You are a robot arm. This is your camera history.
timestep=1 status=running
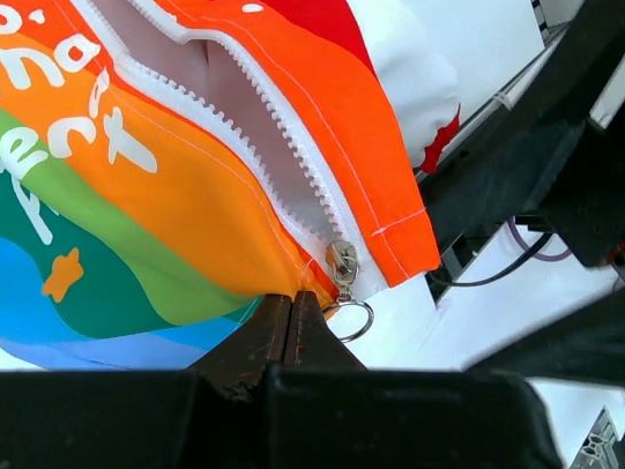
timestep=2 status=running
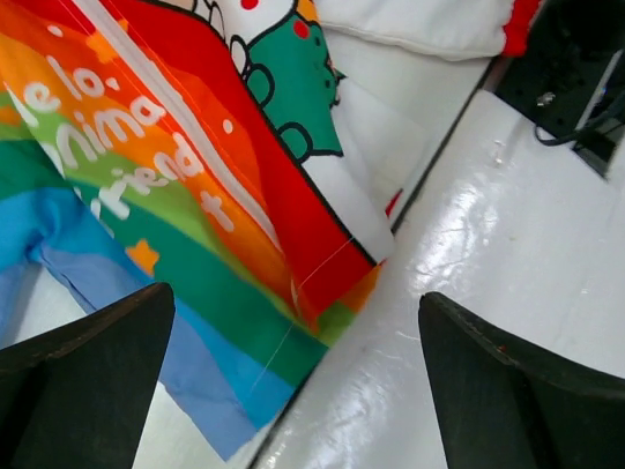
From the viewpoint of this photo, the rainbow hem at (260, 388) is 10.8 in away.
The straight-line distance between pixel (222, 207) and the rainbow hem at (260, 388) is 4.5 in.
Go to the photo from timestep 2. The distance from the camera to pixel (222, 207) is 11.5 in.
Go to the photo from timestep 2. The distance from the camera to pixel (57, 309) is 11.1 in.
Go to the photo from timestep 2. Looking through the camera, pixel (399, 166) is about 13.3 in away.
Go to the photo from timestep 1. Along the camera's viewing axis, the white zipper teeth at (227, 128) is 5.6 in out.
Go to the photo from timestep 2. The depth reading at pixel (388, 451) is 12.0 in.
